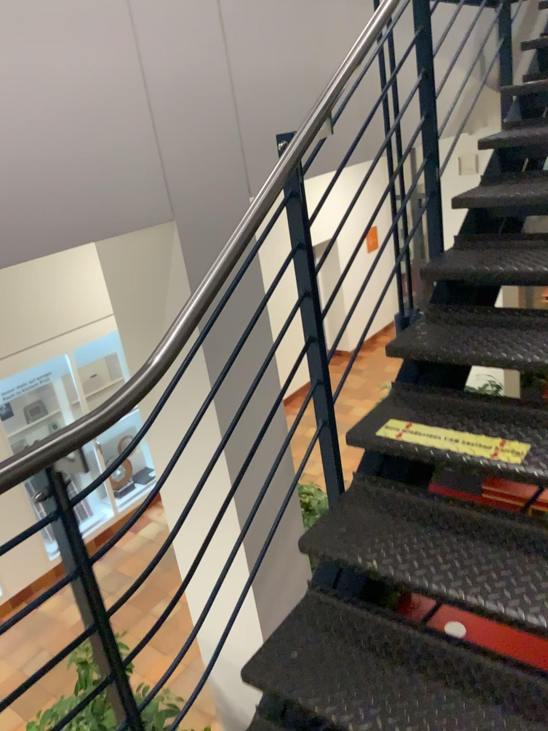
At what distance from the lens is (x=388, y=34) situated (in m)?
1.93

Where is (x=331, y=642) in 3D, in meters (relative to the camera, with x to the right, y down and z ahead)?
(0.15, 0.72, 1.54)

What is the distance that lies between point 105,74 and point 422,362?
150cm

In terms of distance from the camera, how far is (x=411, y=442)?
1.70m

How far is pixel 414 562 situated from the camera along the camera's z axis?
4.91 ft

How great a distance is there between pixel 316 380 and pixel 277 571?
2.01 meters

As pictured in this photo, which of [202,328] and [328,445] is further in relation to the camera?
[328,445]

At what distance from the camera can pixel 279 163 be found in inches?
55.4

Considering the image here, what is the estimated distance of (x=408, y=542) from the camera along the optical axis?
157cm

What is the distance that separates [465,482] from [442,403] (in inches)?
12.8

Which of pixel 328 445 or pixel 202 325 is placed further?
pixel 328 445

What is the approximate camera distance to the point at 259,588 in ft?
10.9

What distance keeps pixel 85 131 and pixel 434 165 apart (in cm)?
123

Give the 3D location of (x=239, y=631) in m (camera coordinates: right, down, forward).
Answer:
(-0.19, 1.61, 3.60)

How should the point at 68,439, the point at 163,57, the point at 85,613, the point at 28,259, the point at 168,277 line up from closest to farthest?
1. the point at 68,439
2. the point at 85,613
3. the point at 28,259
4. the point at 163,57
5. the point at 168,277

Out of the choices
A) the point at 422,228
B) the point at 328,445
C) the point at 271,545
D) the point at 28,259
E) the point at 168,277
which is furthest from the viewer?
the point at 271,545

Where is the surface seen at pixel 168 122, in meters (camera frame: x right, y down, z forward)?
(-0.41, -0.93, 2.43)

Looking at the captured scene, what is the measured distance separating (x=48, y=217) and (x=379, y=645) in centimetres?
165

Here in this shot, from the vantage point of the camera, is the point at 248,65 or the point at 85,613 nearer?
the point at 85,613

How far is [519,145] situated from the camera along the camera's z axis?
8.00 ft

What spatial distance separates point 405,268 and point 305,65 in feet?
4.90

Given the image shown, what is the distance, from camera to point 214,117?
264 cm

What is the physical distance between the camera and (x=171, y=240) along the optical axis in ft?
8.63
